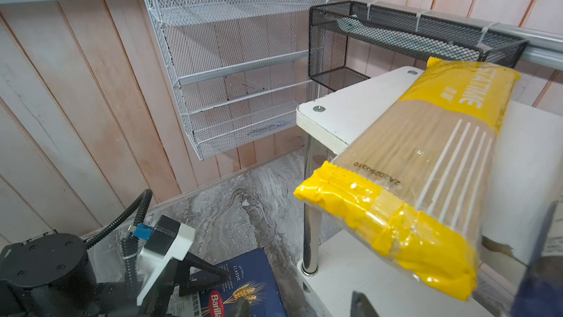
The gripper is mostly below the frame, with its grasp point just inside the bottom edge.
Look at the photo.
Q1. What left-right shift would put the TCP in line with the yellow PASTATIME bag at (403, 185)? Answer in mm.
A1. right by 54

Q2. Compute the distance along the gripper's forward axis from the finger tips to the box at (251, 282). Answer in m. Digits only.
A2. 0.221

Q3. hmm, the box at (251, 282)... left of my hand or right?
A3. left

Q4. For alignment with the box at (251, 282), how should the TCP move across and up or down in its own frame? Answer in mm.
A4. left by 81 / down by 245

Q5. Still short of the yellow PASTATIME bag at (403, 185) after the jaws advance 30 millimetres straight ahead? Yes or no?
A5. yes

